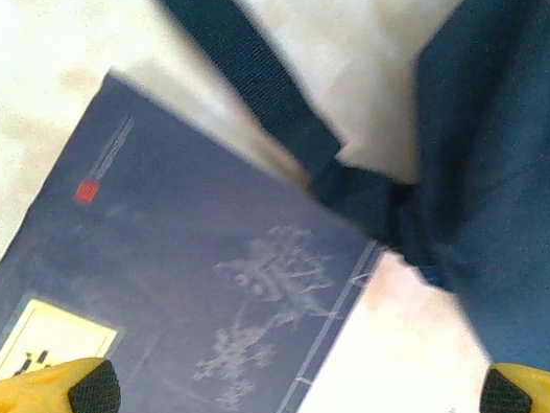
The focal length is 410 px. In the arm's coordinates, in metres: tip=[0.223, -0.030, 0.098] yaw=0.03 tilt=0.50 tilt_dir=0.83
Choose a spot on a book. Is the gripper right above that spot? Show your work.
Book: pixel (178, 334)
Spot straight below the gripper: (231, 299)
Offset right in the picture ~ -0.021 m
Offset up in the picture ~ -0.013 m
Picture right, in the arm's axes = (cos(yaw), sin(yaw)) = (cos(0.03), sin(0.03)) = (1.000, 0.030)
Picture up, in the arm's axes = (-sin(yaw), cos(yaw)) = (-0.030, 1.000)
Move = offset right * picture right + offset up * picture up = -0.021 * (1.000, 0.030) + (-0.013) * (-0.030, 1.000) = (-0.021, -0.014) m
New position = tip + move = (0.223, -0.030) + (-0.021, -0.014) = (0.202, -0.044) m
Distance to move = sqrt((-0.021)**2 + (-0.014)**2) = 0.025 m
Lined up (within 0.02 m)? 0.025 >= 0.02, so no
